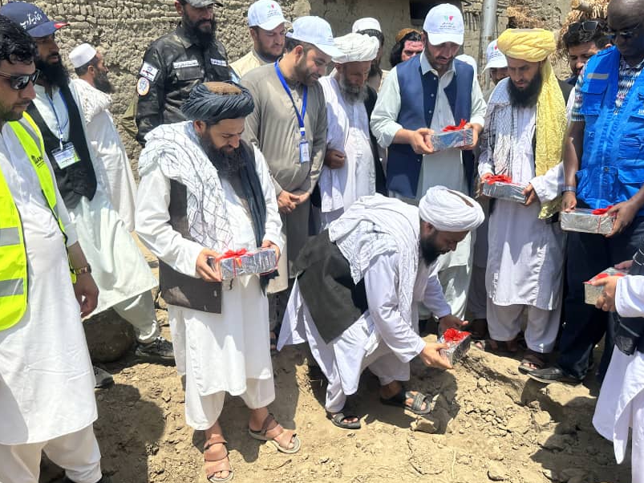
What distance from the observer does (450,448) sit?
128 inches

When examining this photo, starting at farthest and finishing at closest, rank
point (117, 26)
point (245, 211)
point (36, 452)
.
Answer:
point (117, 26) > point (245, 211) > point (36, 452)

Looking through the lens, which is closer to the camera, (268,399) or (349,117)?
(268,399)

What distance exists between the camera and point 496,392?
388 centimetres

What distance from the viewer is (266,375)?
10.1 ft

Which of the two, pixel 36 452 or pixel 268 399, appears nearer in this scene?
pixel 36 452

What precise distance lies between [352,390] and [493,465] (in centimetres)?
85

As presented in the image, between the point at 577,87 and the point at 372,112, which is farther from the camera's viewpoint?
the point at 372,112

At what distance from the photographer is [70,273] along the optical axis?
2.49 m

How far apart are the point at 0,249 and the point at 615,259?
3.02 metres

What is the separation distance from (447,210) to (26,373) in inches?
79.8

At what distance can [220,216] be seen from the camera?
285 centimetres

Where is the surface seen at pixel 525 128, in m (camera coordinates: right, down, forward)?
(1.32, -0.73, 3.74)

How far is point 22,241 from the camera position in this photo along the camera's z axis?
2.26 metres

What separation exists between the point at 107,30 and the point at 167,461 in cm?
574

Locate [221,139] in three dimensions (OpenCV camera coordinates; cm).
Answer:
(-46, -47, 275)

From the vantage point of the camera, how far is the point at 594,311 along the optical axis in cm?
347

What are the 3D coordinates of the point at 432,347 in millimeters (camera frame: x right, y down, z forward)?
(603, 574, 3181)

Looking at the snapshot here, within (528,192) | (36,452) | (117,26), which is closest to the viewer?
(36,452)

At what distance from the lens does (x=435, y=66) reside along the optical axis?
13.0ft

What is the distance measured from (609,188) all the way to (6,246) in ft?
9.49

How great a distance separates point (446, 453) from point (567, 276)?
4.31ft

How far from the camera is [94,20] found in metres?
7.06
